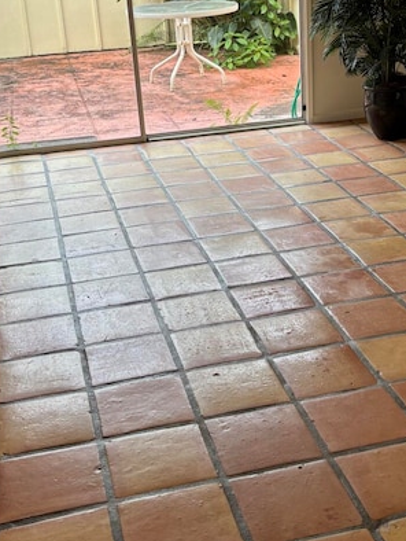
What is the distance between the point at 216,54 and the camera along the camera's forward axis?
8490 mm

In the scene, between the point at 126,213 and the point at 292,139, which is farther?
the point at 292,139

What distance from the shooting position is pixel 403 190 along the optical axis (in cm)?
458

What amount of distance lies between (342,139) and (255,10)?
10.4 feet

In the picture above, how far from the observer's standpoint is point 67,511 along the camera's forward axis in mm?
2340

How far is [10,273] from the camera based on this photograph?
3.89 metres

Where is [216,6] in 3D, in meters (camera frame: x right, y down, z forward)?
(0.12, -2.39, 7.52)

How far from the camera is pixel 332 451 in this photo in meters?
2.47

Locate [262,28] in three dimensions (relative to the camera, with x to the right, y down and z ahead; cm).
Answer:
(60, -245, 836)

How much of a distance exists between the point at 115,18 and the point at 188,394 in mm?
5921

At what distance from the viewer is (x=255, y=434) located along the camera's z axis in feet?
8.46

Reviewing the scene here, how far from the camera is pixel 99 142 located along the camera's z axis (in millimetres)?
5905

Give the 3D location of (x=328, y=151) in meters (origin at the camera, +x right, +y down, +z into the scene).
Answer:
(0.82, -0.78, 5.40)

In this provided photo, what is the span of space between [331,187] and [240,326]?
1.72 metres

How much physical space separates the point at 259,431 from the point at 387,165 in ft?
9.38

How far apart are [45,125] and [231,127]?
1.79 meters

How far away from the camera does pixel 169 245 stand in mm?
4069

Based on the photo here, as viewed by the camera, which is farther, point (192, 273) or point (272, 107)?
point (272, 107)

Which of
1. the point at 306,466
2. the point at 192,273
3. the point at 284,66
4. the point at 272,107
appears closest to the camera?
the point at 306,466

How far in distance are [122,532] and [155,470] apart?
0.26 m

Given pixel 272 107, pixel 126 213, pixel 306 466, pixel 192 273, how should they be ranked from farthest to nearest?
pixel 272 107, pixel 126 213, pixel 192 273, pixel 306 466

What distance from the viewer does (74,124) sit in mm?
7039

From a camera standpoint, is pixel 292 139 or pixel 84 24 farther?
pixel 84 24
